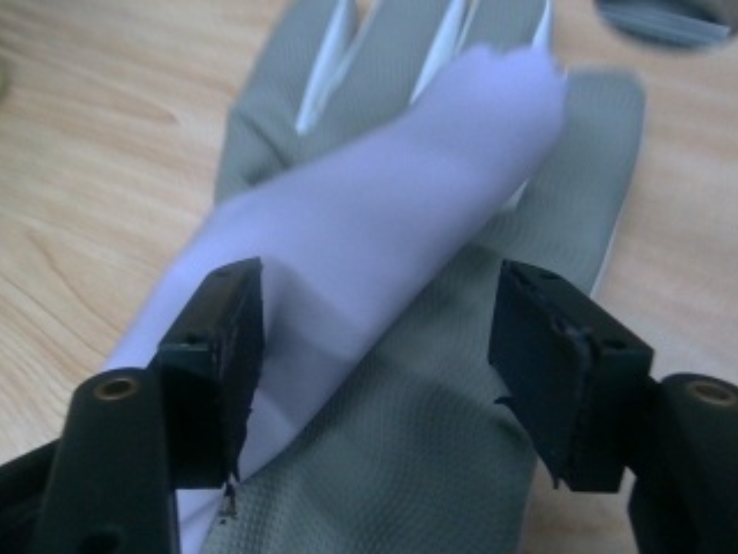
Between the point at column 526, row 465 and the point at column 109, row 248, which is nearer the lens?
the point at column 526, row 465
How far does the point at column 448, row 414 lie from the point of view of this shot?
11.3 centimeters
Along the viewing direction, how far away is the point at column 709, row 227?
14.7 centimeters
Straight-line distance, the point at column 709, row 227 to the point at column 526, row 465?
9.0 centimeters
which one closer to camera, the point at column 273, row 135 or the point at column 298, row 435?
the point at column 298, row 435
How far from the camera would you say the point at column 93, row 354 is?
14.4 centimeters
